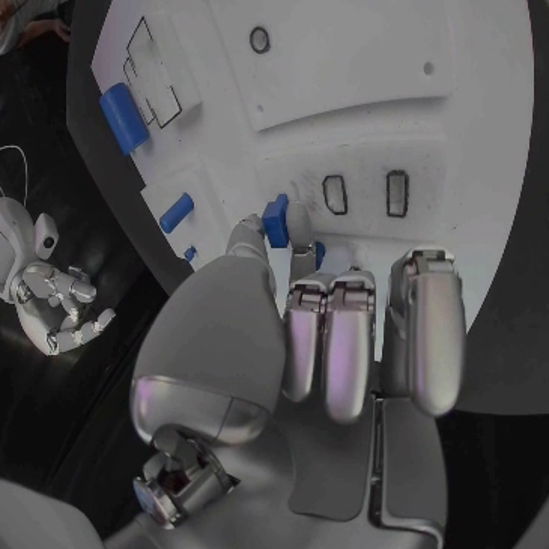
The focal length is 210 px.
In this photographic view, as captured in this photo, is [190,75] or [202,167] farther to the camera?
[202,167]

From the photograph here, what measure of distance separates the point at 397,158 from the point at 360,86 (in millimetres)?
34

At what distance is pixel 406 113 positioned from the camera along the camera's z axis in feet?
0.251

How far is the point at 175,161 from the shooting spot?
0.618 feet

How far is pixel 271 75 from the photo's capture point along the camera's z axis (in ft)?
0.296

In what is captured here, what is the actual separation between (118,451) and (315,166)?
134.8 centimetres

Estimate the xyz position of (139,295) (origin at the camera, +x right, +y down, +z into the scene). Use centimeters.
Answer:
(-84.6, 12.0, 112.0)

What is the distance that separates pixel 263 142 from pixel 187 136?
0.270 feet

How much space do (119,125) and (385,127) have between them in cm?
23.6

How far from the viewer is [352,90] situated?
0.254 ft

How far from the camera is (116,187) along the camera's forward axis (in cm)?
34.2

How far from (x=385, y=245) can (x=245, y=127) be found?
119mm

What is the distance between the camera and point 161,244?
0.380 m

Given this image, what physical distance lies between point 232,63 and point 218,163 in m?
0.075

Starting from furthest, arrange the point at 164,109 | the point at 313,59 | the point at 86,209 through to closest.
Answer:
1. the point at 86,209
2. the point at 164,109
3. the point at 313,59

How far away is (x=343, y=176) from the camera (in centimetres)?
11.0

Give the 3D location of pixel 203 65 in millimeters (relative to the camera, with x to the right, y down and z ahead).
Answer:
(-49, -116, 107)

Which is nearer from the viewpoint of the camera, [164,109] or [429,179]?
[429,179]

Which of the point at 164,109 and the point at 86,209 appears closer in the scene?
the point at 164,109

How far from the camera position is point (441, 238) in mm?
103

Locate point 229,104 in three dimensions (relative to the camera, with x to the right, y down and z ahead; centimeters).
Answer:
(-3.1, -9.5, 12.1)

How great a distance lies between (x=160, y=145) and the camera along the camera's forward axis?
0.183 meters

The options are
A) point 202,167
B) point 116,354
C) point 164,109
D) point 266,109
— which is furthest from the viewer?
point 116,354
